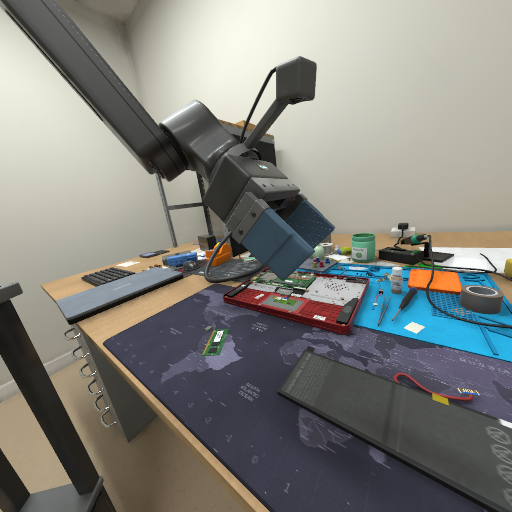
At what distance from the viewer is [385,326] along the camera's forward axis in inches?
12.98

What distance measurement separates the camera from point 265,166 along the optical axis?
0.715 ft

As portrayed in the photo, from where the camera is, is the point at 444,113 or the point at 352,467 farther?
the point at 444,113

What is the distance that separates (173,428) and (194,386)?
1.86 inches

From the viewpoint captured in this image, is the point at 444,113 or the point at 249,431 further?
the point at 444,113

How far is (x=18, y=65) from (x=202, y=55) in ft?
3.764

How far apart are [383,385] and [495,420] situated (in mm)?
86

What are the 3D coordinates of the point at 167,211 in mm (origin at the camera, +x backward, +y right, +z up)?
(-1389, -613, 308)

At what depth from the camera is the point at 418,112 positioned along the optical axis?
31.51 inches

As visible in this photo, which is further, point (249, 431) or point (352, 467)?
point (249, 431)

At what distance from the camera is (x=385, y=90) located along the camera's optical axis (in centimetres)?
83.9

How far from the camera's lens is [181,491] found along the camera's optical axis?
0.738 m

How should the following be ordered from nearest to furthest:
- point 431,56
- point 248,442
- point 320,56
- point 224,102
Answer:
point 248,442 < point 431,56 < point 320,56 < point 224,102

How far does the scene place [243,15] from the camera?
1091mm

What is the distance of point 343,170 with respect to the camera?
40.06 inches

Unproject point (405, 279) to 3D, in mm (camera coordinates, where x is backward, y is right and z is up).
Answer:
(-471, 351, -55)

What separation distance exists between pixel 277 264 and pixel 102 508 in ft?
2.195

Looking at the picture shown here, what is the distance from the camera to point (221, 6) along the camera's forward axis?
45.21 inches

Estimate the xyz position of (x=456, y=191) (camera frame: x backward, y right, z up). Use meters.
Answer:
(-0.800, 0.800, 0.257)

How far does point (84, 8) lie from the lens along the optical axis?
4.884 ft

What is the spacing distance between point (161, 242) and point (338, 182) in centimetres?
171.8

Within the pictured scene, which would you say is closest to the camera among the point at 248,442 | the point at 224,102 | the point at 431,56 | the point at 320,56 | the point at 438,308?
the point at 248,442

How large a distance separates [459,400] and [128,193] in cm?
217.9
